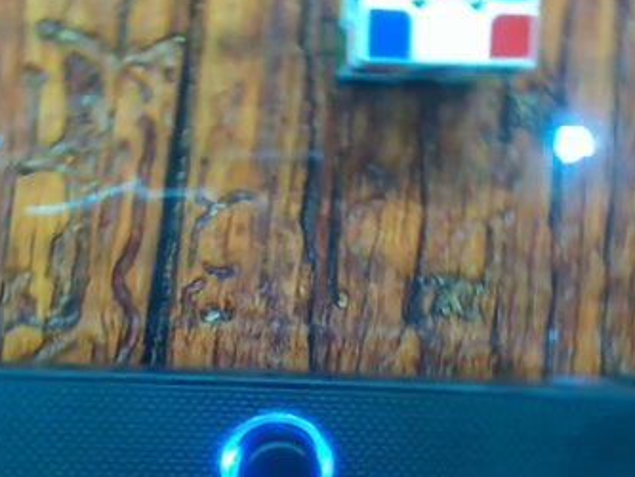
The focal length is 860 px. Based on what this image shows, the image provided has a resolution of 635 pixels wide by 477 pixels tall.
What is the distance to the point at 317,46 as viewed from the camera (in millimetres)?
327

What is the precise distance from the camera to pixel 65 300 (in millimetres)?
324

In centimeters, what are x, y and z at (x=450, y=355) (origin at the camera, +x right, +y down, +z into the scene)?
(5.3, 4.6, 34.1)

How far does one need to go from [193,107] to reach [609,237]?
169 millimetres

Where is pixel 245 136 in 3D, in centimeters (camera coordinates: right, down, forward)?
(-2.8, -3.9, 32.7)

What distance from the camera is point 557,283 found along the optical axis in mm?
343

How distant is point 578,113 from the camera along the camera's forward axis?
33.8 centimetres

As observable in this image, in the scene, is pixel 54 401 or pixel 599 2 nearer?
pixel 54 401

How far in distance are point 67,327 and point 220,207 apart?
0.074 metres

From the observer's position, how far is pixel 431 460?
0.287 m

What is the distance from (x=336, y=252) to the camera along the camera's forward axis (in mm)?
334

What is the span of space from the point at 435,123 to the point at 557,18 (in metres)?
0.060

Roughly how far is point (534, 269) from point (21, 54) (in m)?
0.211

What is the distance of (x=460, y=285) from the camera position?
0.339 metres

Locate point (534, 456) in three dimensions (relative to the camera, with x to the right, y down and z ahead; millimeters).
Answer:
(73, 73, 291)

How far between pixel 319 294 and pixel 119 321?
78mm

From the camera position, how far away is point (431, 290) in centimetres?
33.8

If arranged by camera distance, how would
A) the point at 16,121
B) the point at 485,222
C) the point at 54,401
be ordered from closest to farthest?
the point at 54,401 < the point at 16,121 < the point at 485,222

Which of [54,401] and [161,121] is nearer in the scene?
[54,401]

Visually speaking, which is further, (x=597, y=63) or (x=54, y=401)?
(x=597, y=63)

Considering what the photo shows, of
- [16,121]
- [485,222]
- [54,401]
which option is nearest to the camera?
[54,401]

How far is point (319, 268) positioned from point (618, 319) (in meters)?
0.121

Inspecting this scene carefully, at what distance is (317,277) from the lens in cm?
33.4
